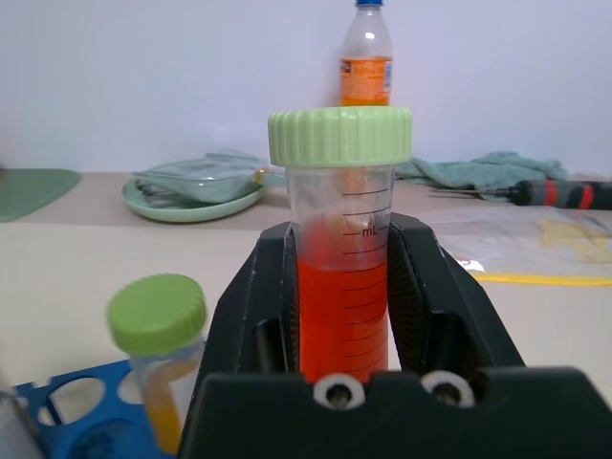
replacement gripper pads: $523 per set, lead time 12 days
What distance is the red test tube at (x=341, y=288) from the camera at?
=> About 3.5 inches.
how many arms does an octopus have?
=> An octopus has eight arms.
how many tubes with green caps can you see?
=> two
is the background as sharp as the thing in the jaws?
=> No, the background is blurrier than the tube in the jaws.
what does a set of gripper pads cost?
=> $523
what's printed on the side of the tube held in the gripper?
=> It has black horizontal graduation lines with an mL label.
